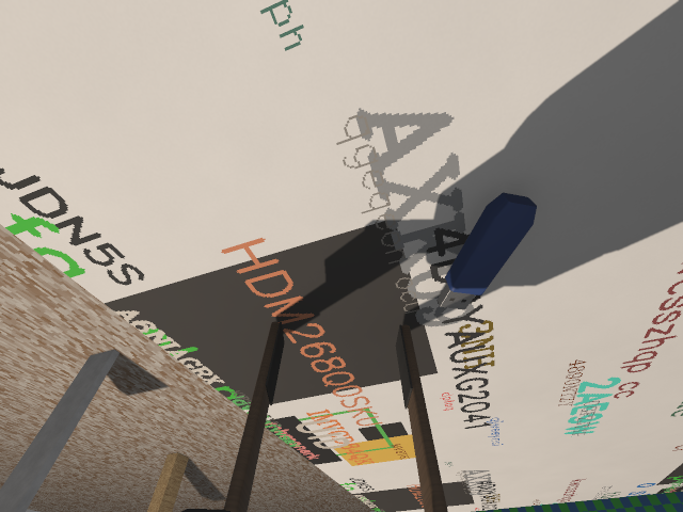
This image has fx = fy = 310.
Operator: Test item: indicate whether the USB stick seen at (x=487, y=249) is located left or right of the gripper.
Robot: right
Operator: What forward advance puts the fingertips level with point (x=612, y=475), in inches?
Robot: 1.3in
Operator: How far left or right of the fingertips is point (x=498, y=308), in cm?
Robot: right by 7.5cm
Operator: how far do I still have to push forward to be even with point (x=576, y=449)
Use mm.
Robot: 25mm
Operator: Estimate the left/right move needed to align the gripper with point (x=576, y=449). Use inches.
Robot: right by 8.3in
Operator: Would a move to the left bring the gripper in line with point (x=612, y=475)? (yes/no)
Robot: no
